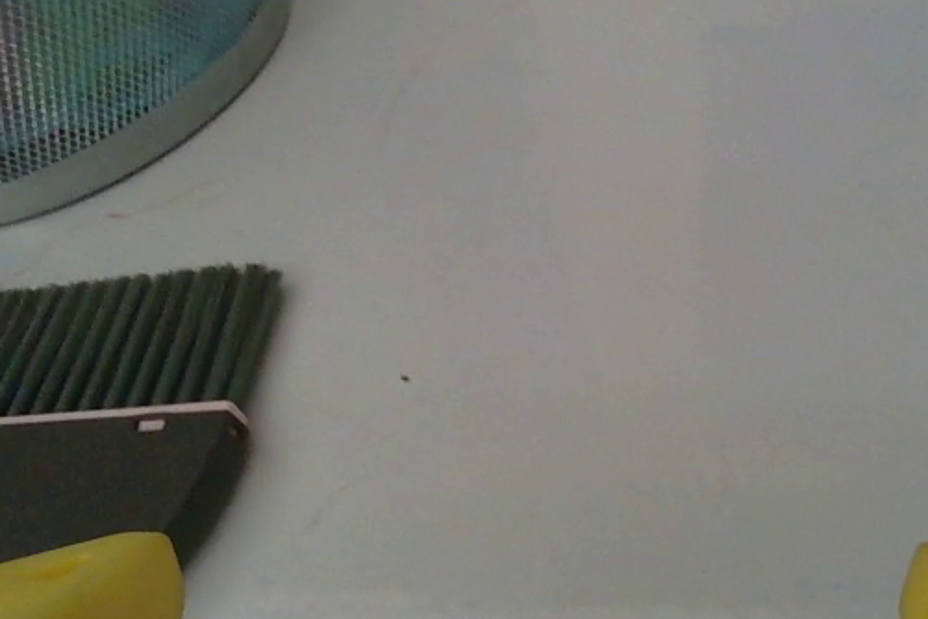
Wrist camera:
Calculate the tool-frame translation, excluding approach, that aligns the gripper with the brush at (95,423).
Left by 120 millimetres, down by 43 millimetres.
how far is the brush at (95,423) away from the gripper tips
157 millimetres.
